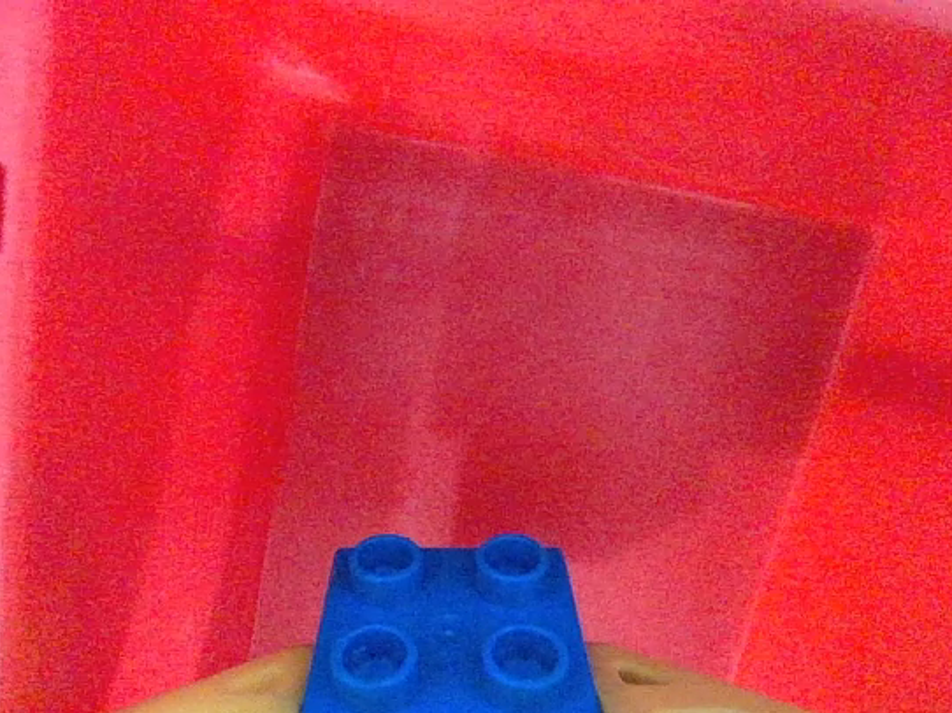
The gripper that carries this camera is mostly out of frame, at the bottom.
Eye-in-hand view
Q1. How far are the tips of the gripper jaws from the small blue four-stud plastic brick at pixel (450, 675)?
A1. Roughly 2.2 cm.

